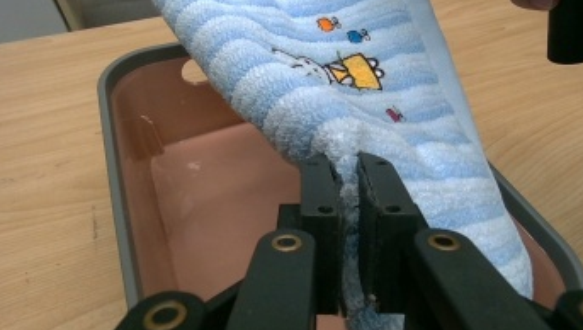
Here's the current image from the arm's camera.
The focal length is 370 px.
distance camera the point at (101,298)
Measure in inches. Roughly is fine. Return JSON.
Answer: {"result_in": 9}
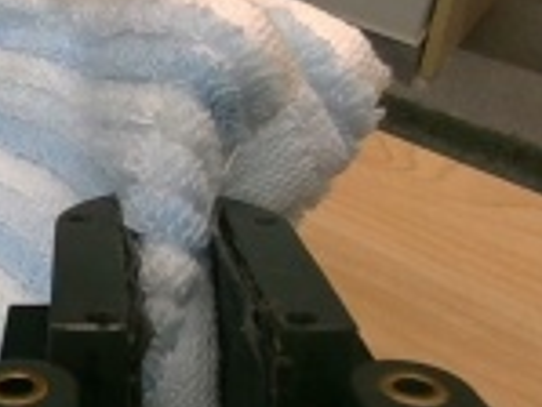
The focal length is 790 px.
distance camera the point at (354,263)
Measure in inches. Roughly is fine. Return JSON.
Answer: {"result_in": 14}
